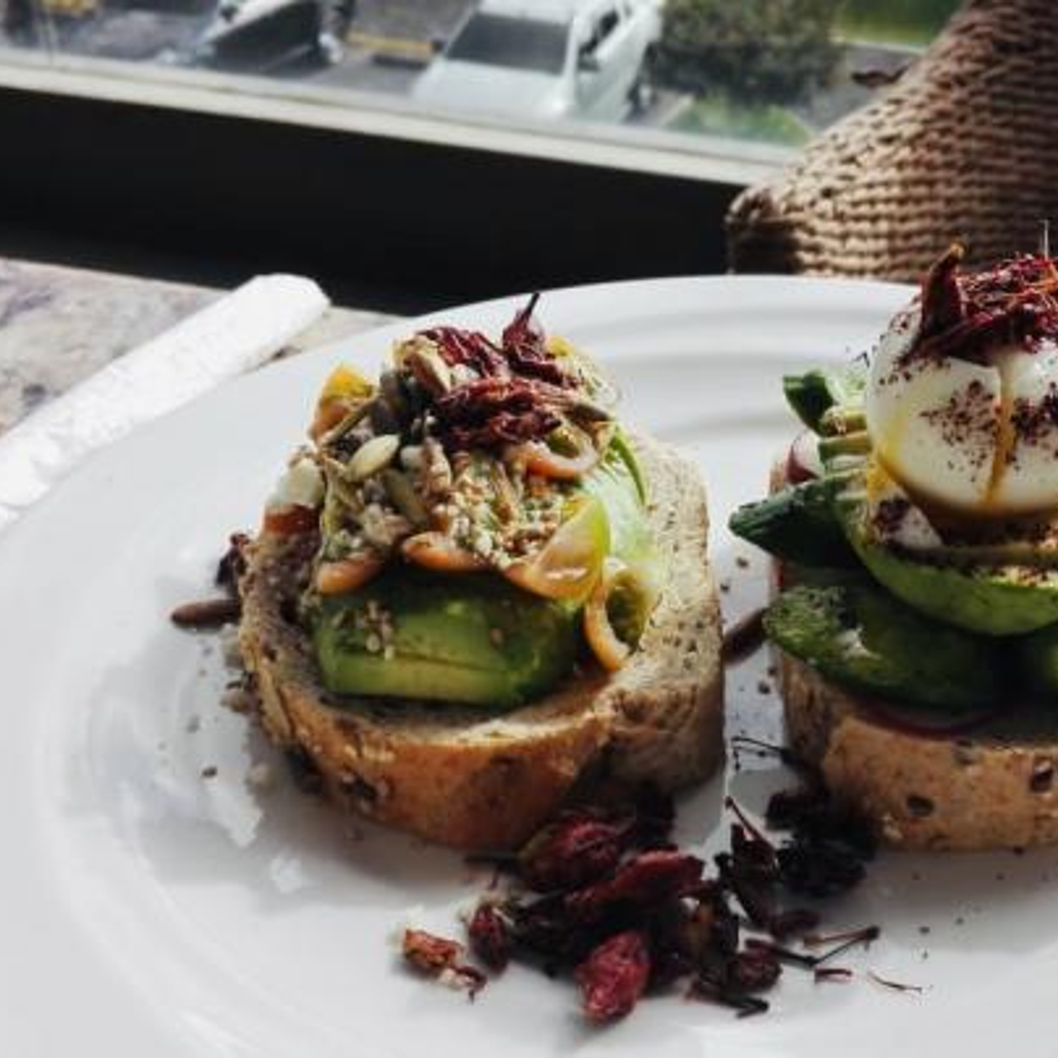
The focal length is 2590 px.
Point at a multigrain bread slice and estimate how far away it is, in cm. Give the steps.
Pixel: (522, 742)
Endpoints: (265, 731), (721, 669)
Apparent size = sqrt((721 - 265)^2 + (731 - 669)^2) = 460 px
Physical size: about 8.5 cm
Depth = focal length * physical size / apparent size = 2590 * 8.5 / 460 = 47.9 cm
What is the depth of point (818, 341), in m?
0.599
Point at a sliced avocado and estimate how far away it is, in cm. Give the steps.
Pixel: (443, 640)
Endpoints: (312, 635), (577, 645)
Apparent size = sqrt((577 - 312)^2 + (645 - 635)^2) = 265 px
Physical size: about 4.9 cm
Depth = focal length * physical size / apparent size = 2590 * 4.9 / 265 = 47.9 cm
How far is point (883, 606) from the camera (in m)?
0.478
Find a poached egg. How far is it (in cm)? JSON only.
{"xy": [996, 415], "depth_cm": 46.8}
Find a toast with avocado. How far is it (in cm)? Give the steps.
Pixel: (999, 577)
Endpoints: (936, 268), (1056, 839)
Apparent size = sqrt((1056 - 936)^2 + (839 - 268)^2) = 583 px
Physical size: about 10.7 cm
Depth = focal length * physical size / apparent size = 2590 * 10.7 / 583 = 47.5 cm
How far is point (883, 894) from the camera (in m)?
0.472
